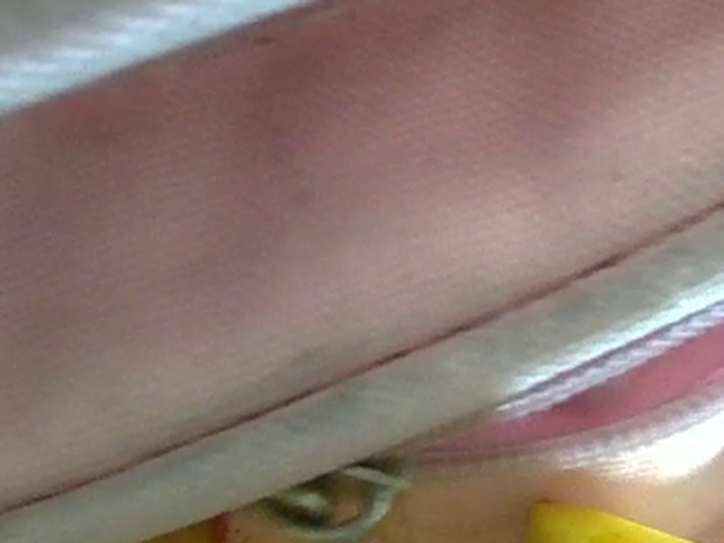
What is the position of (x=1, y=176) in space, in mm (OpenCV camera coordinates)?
(-28, -7, 67)

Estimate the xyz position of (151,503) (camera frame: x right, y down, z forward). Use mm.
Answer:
(-16, 17, 67)

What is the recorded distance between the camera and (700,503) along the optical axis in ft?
0.31

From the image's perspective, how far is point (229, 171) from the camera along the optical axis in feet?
0.22

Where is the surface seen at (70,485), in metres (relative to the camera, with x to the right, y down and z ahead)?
(-0.022, 0.016, 0.068)

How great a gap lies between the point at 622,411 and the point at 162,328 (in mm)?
44

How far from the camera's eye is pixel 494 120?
0.218 feet

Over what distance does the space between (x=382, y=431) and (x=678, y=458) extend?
0.121 feet

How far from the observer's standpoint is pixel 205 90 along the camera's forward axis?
0.07 meters

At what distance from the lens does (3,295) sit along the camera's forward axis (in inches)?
2.61

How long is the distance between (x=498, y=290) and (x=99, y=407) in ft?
0.10

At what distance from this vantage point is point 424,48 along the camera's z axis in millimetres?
68

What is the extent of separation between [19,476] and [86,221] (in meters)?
0.02

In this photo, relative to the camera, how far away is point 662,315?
68 mm

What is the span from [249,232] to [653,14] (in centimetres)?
3.5

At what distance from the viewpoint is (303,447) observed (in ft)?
0.22

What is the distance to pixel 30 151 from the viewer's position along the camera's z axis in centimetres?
6.7
